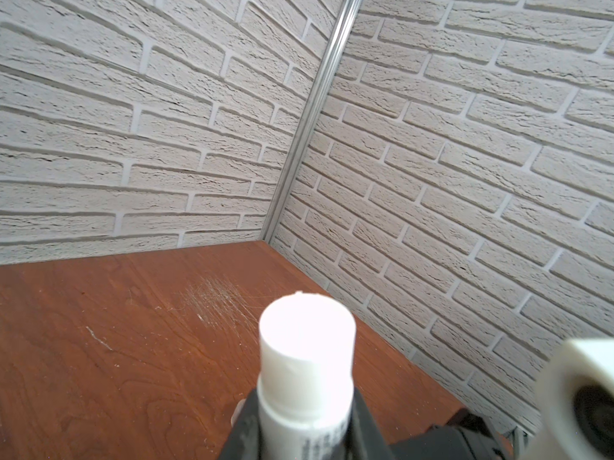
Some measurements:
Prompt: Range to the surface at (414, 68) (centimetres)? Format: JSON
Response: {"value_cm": 65}

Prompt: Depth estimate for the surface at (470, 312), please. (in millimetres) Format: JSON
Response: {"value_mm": 608}

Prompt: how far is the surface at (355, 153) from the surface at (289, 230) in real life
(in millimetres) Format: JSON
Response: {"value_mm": 285}

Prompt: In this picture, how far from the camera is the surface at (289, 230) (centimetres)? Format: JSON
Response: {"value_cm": 87}

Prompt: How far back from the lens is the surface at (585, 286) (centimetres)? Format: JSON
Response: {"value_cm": 51}

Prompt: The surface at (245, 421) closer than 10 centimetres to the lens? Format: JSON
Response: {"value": true}

